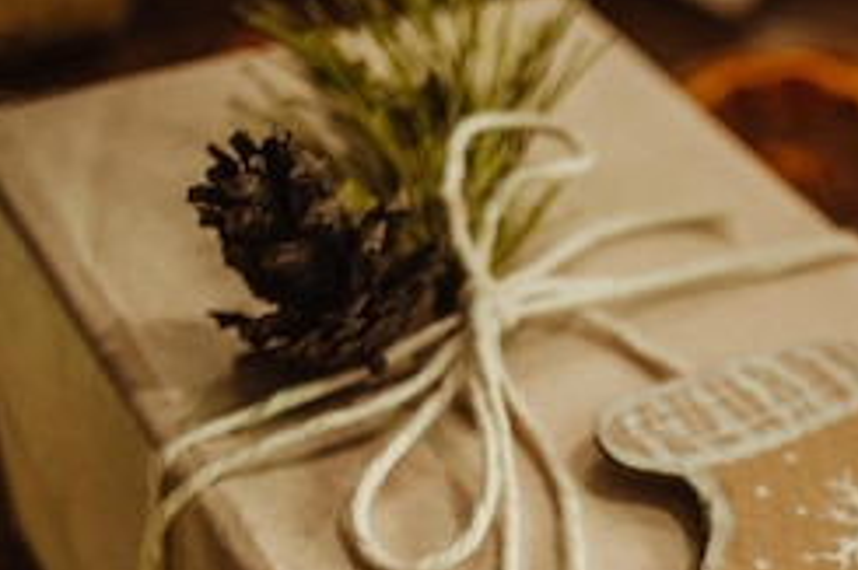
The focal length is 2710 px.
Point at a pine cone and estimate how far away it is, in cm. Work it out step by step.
Pixel: (313, 257)
Endpoints: (211, 145), (393, 340)
Size in pixels = sqrt((393 - 211)**2 + (340 - 145)**2) = 267 px
Actual size ~ 4.9 cm
Distance from the camera = focal length * actual size / size in pixels = 2710 * 4.9 / 267 = 49.7 cm
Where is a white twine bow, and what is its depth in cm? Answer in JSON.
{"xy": [495, 512], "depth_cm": 48.8}
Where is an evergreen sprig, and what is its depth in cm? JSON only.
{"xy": [383, 138], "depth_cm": 53.7}
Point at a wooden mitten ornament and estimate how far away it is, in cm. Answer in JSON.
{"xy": [852, 529], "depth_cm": 49.4}
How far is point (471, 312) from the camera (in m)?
0.513
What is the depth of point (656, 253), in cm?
55.5
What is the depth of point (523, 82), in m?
0.560
